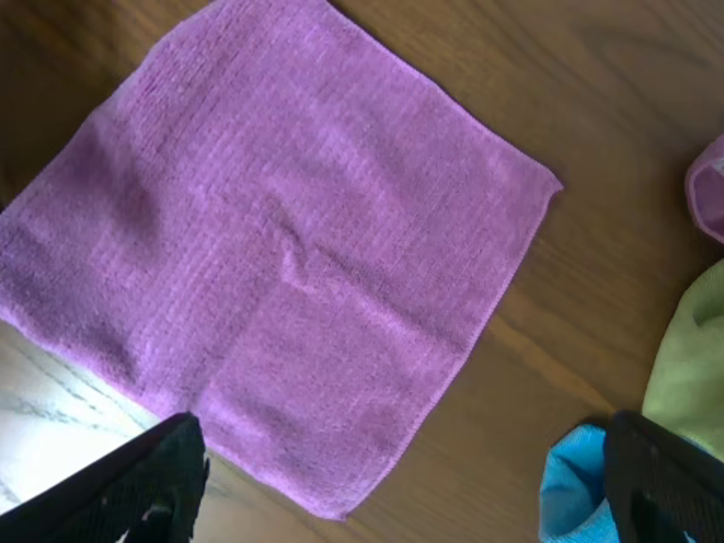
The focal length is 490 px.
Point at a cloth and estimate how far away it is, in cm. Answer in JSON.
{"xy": [255, 251], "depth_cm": 33.7}
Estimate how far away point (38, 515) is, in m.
0.060
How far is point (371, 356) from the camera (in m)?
0.344
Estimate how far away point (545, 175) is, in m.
0.365
